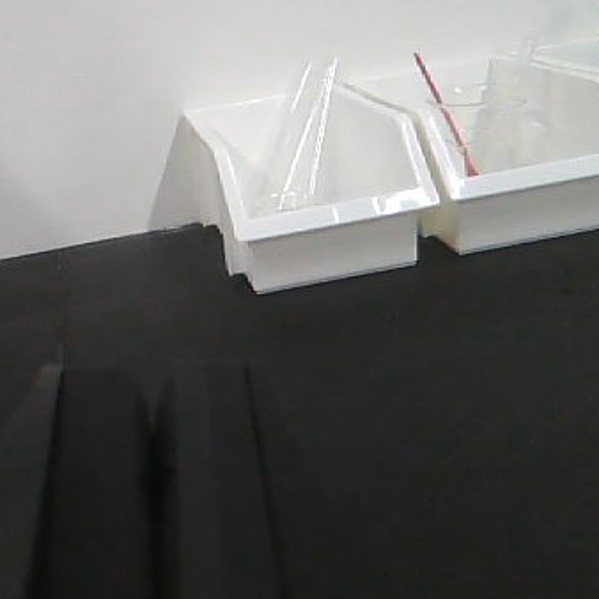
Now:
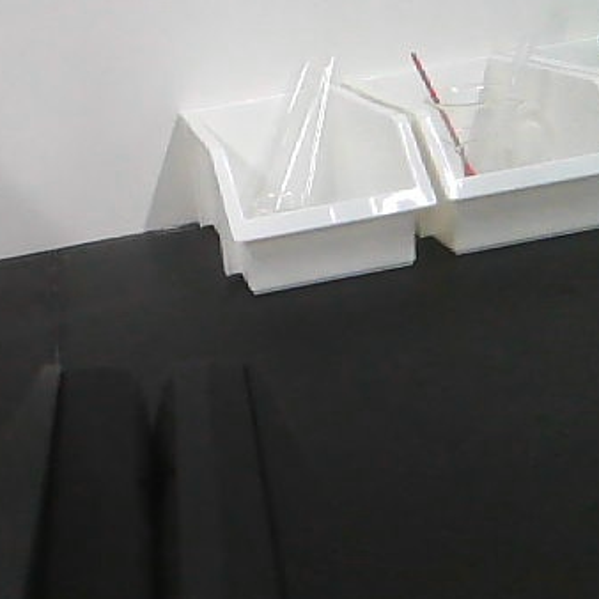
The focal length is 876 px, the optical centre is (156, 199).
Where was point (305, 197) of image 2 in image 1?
[308, 197]
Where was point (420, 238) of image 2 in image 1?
[423, 238]
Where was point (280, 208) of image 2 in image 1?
[283, 207]
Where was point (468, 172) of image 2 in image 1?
[471, 172]
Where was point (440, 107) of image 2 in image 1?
[443, 107]
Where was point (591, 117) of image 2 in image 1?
[593, 118]
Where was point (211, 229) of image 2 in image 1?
[214, 229]
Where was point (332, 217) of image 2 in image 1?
[334, 216]
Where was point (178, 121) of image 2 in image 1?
[181, 121]
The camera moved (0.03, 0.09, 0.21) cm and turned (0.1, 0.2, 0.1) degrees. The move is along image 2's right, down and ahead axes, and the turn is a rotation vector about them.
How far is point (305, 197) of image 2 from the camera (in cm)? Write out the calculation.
In image 1: (308, 197)
Lens distortion: small
Without the rotation = (308, 197) rotated by (-0.1, -0.2, -0.1) degrees = (305, 198)
Shift in y = 198 - 197 = 1 px, too small to triangulate
Depth ≈ 81.6 cm
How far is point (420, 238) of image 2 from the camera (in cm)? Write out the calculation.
In image 1: (423, 238)
Lens distortion: small
Without the rotation = (423, 238) rotated by (-0.1, -0.2, -0.1) degrees = (420, 239)
Shift in y = 239 - 238 = 1 px, too small to triangulate
Depth ≈ 73.3 cm
